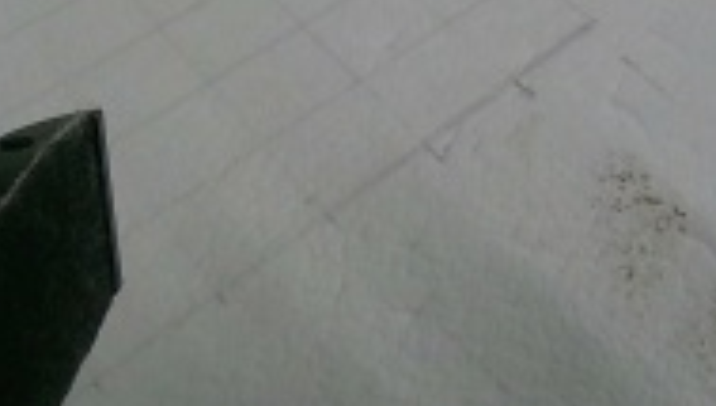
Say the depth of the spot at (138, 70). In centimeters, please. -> Its depth is about 16.7 cm.
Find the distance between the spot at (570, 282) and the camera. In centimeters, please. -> 14.1 cm.
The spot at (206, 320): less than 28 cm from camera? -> yes
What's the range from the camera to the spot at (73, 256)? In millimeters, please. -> I'd estimate 89 mm.
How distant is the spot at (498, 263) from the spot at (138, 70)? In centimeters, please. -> It's about 8.2 cm.
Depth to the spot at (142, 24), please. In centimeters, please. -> 17.4 cm from the camera.
